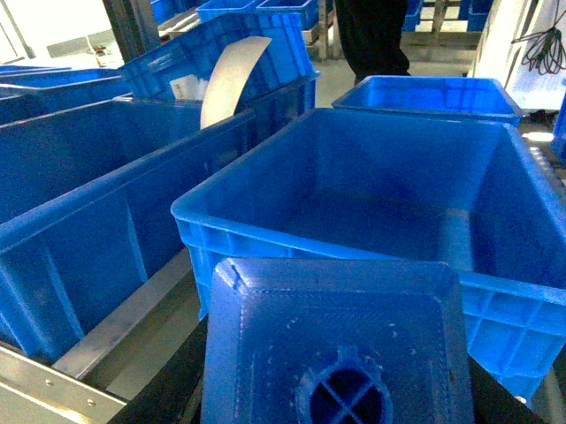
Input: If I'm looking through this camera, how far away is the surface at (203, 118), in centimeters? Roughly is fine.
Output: About 67 centimeters
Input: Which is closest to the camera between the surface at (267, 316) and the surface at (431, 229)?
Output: The surface at (267, 316)
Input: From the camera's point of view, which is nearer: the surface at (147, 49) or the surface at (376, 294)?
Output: The surface at (376, 294)
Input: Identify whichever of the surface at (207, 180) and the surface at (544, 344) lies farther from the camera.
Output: The surface at (207, 180)
